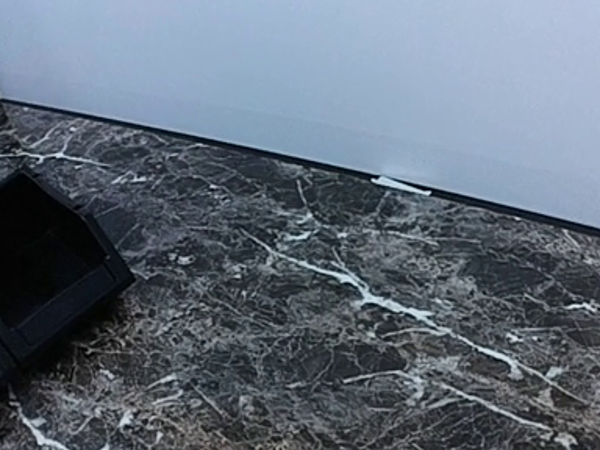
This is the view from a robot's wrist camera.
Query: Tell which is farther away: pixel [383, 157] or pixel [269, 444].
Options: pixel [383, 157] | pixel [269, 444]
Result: pixel [383, 157]
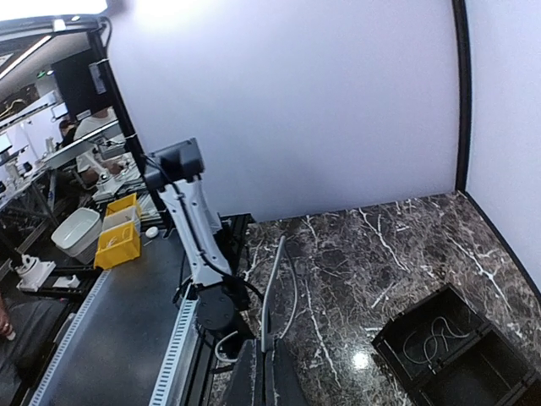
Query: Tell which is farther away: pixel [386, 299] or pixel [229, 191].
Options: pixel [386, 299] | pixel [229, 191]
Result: pixel [229, 191]
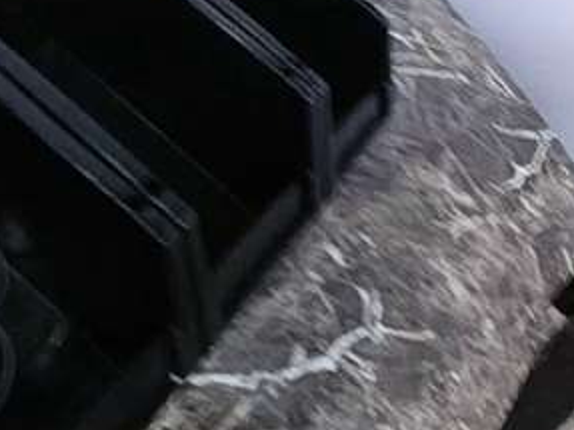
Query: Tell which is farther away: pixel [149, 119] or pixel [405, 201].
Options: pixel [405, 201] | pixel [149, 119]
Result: pixel [405, 201]
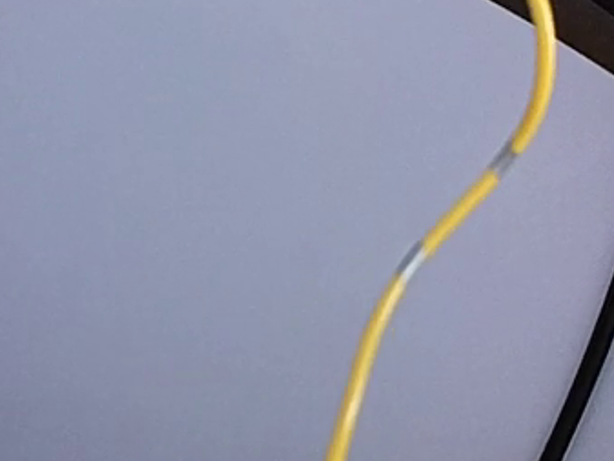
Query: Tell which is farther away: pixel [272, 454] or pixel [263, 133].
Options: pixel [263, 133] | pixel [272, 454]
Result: pixel [272, 454]
